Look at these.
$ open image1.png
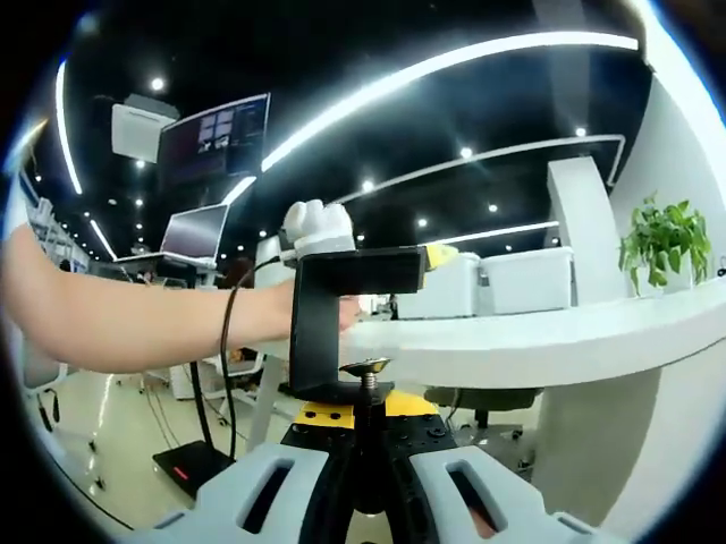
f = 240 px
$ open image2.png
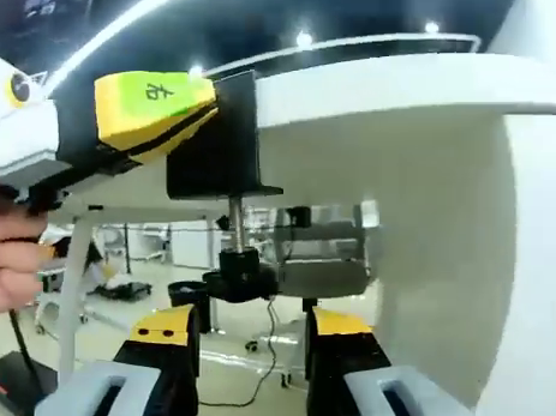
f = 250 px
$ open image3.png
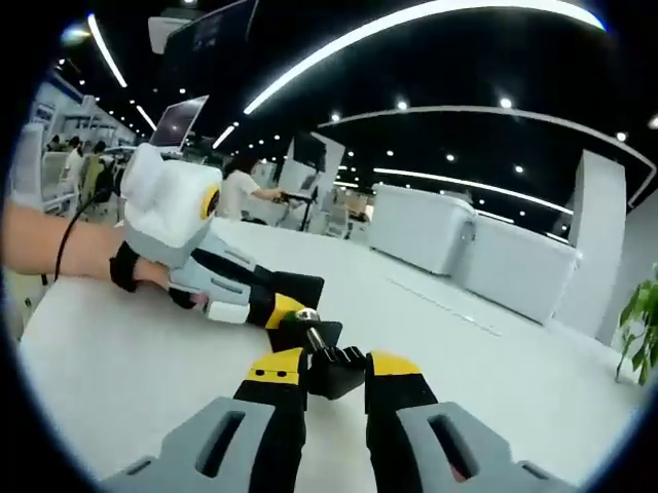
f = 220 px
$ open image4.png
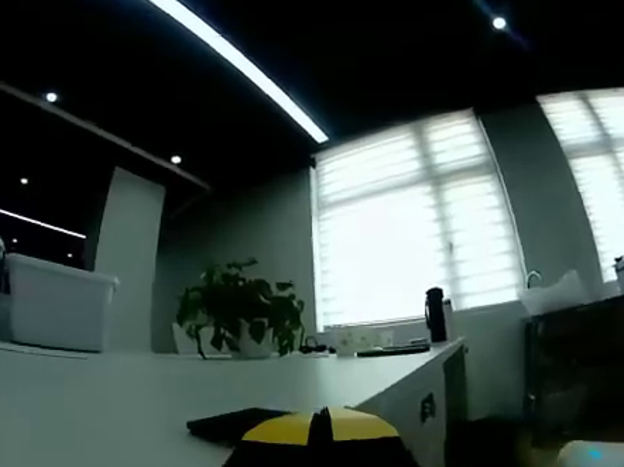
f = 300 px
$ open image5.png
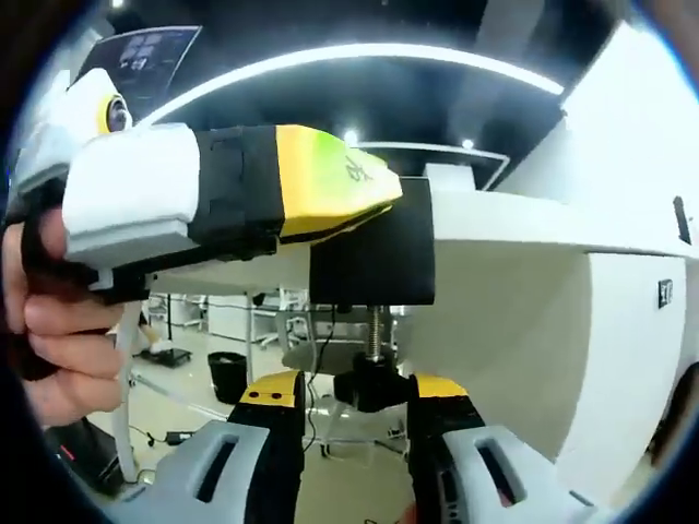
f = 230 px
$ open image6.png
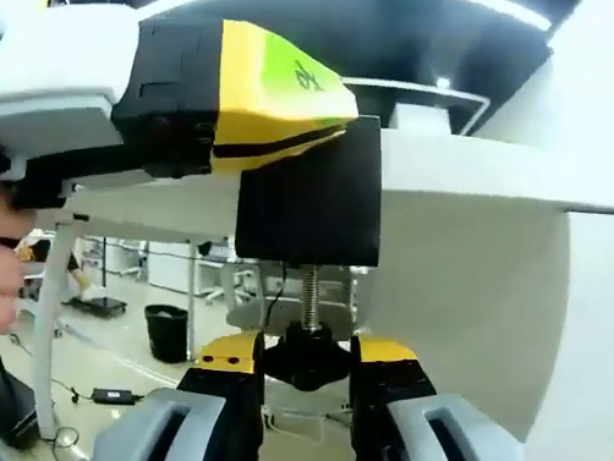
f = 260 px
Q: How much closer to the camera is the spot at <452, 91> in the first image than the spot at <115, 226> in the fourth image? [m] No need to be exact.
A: 0.7 metres
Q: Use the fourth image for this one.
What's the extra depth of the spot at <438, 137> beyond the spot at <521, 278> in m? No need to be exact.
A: 0.7 metres
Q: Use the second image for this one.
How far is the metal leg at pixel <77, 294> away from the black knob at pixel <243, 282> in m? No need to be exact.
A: 0.7 metres
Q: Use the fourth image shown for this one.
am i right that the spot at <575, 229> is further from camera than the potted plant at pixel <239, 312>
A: yes
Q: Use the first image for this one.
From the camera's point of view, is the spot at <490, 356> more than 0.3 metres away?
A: no
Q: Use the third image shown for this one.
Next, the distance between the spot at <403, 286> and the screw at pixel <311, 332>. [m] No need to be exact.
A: 0.4 metres
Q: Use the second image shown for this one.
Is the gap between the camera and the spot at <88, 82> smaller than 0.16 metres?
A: yes
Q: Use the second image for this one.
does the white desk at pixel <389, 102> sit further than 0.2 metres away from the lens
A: no
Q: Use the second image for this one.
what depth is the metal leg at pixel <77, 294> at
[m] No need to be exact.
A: 0.5 metres
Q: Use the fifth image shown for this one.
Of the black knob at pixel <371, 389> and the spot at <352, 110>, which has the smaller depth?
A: the black knob at pixel <371, 389>
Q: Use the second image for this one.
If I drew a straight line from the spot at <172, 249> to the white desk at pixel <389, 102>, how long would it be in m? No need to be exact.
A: 3.5 metres
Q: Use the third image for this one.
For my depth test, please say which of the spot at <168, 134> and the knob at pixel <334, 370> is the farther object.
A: the spot at <168, 134>
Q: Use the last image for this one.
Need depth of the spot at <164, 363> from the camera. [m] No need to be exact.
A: 1.1 metres
